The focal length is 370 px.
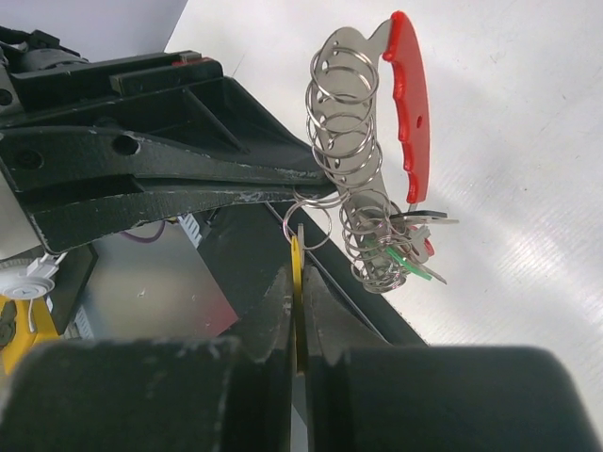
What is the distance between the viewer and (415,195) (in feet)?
0.700

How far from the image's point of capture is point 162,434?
29 millimetres

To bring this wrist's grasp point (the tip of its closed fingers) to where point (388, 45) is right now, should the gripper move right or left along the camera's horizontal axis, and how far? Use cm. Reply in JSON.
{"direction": "right", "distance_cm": 3.8}

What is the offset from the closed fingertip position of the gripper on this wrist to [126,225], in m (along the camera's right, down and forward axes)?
(-0.074, -0.020, 0.007)

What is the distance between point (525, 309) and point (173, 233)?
1.582 ft

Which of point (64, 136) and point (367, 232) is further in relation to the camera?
point (367, 232)

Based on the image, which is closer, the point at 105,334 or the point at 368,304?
the point at 368,304

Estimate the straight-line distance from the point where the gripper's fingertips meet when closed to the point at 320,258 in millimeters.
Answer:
264

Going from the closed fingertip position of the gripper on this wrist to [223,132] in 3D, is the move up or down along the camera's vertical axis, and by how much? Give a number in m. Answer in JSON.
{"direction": "up", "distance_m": 0.059}

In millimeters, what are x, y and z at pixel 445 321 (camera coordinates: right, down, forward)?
(126, 80, 324)

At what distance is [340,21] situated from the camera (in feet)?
1.382

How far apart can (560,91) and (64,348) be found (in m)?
0.358

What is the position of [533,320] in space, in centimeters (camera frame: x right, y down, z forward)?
(18.0, 7.0, 28.3)

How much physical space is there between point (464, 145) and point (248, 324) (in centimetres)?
30.2

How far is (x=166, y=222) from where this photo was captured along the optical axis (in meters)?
0.594

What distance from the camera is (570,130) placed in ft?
0.916

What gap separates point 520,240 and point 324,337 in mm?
276

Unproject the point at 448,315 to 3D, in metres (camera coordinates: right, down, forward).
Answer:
(0.129, 0.075, 0.322)

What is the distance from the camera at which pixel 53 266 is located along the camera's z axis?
0.735 m

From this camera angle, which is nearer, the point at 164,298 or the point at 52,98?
the point at 52,98

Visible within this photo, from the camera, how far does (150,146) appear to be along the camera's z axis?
0.138m

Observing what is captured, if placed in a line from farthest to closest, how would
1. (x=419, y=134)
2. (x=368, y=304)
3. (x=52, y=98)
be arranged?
(x=368, y=304)
(x=419, y=134)
(x=52, y=98)

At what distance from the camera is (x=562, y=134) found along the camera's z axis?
0.282m

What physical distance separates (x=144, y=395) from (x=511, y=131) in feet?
1.131

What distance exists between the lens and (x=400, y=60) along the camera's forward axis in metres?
0.161

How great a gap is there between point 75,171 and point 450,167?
0.296m

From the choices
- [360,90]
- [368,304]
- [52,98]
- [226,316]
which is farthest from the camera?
[226,316]
